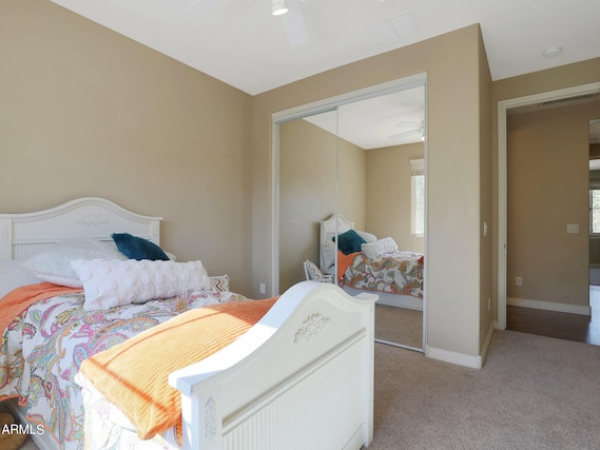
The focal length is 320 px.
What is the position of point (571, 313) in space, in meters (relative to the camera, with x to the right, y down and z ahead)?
(3.31, 1.08, 3.81)

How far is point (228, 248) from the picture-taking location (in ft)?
11.7

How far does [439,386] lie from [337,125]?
8.03 feet

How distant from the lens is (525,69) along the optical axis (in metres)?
3.11

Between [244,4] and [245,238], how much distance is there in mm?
2304

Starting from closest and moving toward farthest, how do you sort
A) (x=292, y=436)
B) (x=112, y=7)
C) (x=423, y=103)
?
(x=292, y=436)
(x=112, y=7)
(x=423, y=103)

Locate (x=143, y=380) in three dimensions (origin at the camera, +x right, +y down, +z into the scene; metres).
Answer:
(-0.43, 0.43, 0.88)

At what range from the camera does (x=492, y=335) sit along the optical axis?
3.11 meters

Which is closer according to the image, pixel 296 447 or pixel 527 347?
pixel 296 447

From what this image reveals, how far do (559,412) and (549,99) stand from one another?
9.28 ft

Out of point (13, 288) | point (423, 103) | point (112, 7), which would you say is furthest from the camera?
point (423, 103)

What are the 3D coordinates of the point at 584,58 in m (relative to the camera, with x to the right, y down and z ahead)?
(2.63, -1.54, 2.89)

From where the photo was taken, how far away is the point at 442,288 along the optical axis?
258 centimetres

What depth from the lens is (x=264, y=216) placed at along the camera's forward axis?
148 inches

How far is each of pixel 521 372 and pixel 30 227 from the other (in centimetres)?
361

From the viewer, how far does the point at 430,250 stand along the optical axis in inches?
104

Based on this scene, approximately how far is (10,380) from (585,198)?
18.0 ft

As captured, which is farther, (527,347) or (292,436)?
(527,347)

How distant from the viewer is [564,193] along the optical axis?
12.7ft

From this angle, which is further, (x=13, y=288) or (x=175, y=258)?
(x=175, y=258)

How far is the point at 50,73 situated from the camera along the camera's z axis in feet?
7.44

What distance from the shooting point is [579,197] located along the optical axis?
3.79 metres

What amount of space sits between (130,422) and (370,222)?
260 cm
